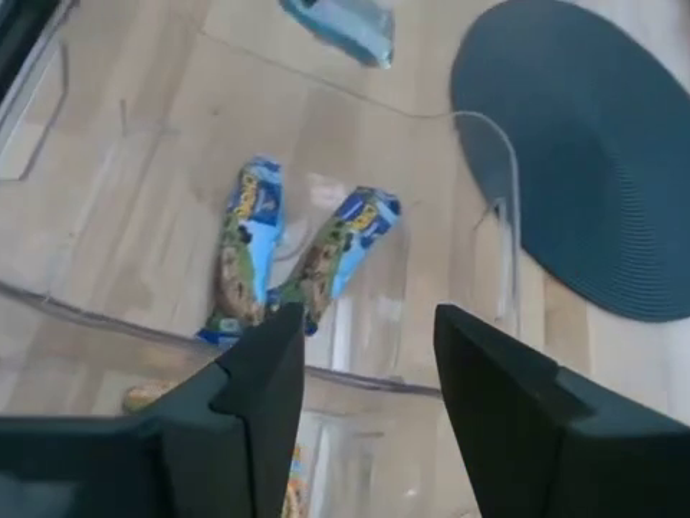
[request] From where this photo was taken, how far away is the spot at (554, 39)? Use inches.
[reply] Approximately 20.9 in.
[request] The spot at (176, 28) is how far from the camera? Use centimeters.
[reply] Approximately 35.1 cm.
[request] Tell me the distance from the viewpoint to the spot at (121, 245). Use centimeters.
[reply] Approximately 28.3 cm.
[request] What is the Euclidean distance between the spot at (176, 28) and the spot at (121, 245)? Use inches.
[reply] Approximately 7.3 in.
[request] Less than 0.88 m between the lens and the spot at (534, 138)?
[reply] Yes.
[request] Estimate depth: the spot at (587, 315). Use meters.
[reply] Approximately 0.416 m.
